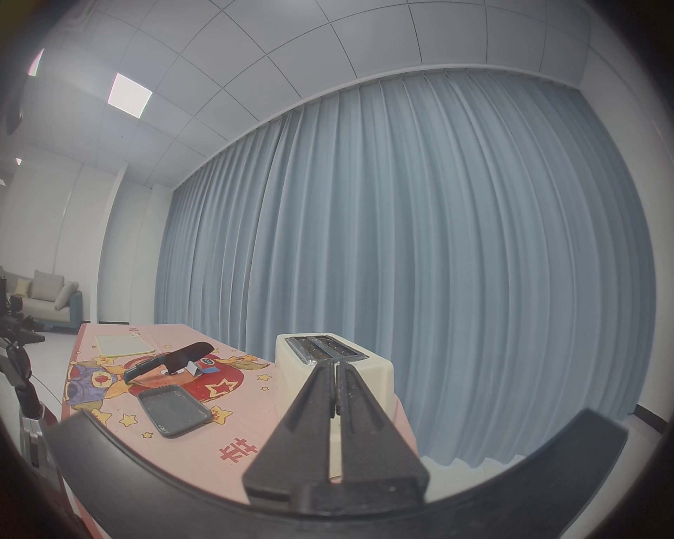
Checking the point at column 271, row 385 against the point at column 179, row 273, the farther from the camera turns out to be the point at column 179, row 273.
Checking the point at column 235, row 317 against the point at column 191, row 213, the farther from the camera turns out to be the point at column 191, row 213.
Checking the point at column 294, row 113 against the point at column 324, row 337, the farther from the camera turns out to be the point at column 294, row 113.
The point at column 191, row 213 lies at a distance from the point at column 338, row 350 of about two hundred ninety-four centimetres.
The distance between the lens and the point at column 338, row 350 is twenty-seven centimetres.
